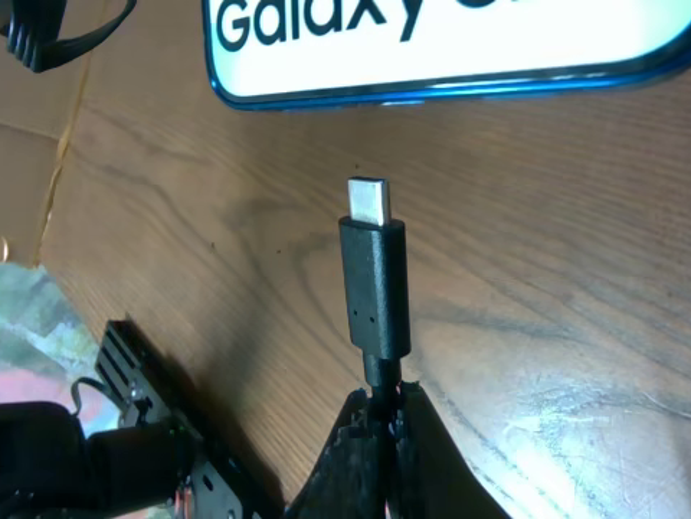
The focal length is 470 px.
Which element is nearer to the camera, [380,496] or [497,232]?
[380,496]

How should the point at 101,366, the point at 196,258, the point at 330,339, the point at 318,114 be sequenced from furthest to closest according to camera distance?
the point at 101,366 > the point at 196,258 > the point at 318,114 > the point at 330,339

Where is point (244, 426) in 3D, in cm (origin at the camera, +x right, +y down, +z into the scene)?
(-8.1, 13.4, 38.1)

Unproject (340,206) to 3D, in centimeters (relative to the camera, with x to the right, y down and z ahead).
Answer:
(-0.3, -3.7, 33.3)

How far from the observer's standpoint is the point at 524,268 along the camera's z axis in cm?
23.6

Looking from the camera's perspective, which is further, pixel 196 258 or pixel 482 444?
pixel 196 258

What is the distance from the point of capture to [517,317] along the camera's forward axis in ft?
0.777

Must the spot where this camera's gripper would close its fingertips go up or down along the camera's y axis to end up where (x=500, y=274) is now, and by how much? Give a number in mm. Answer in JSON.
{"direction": "up", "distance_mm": 26}

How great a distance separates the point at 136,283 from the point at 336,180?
1.043 feet

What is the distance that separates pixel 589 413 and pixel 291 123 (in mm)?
293

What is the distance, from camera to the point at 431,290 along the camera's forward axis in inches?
10.80

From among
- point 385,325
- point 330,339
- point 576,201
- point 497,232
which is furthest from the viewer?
point 330,339

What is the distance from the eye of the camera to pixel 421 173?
0.944ft

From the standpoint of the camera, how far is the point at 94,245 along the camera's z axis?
2.091ft

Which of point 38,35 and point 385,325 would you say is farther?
point 38,35

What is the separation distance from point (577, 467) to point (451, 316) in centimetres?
9.6

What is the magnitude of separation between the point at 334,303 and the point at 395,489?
0.264 m

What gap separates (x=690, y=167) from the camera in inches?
7.53

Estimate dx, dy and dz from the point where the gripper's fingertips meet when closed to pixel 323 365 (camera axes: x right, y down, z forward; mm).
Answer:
(-21, 39, 233)

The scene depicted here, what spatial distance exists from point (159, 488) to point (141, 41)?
0.524 m

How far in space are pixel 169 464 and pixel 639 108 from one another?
0.390 meters

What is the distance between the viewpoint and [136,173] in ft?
1.876

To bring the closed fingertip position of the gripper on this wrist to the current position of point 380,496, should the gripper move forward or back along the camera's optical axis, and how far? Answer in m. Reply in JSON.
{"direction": "back", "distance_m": 0.035}

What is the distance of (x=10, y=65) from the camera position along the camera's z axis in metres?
0.703

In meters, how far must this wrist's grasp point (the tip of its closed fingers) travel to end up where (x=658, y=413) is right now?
0.163

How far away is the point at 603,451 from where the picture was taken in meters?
0.203

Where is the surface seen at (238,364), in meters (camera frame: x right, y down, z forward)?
(-0.088, 0.087, 0.395)
